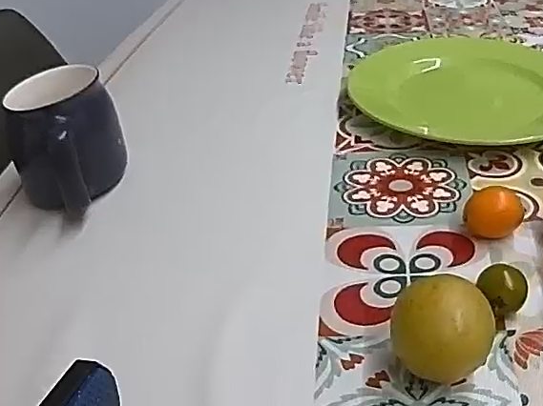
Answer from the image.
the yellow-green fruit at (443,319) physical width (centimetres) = 4.7
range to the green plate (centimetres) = 52.7
